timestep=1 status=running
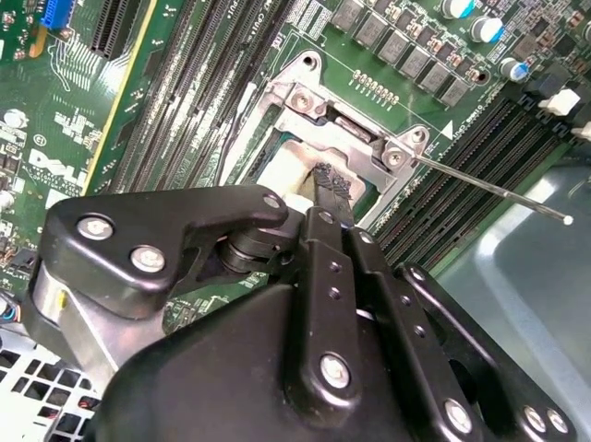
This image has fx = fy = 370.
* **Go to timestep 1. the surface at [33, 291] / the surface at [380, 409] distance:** 74mm
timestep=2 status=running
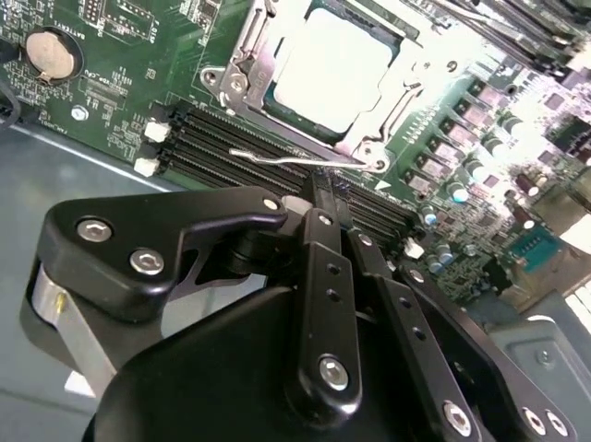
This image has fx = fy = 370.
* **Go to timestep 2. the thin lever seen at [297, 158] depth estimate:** 189mm
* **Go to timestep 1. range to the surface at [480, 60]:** 141mm
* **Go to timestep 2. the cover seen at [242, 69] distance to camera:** 163mm
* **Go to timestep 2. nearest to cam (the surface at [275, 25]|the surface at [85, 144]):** the surface at [275, 25]
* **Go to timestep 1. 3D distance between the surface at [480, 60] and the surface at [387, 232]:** 84mm
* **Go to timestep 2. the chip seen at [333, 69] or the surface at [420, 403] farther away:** the chip seen at [333, 69]
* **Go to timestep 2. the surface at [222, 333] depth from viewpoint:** 69mm
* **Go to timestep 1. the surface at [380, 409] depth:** 68mm
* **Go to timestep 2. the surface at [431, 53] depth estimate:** 158mm
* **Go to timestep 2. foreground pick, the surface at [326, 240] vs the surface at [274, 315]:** the surface at [274, 315]
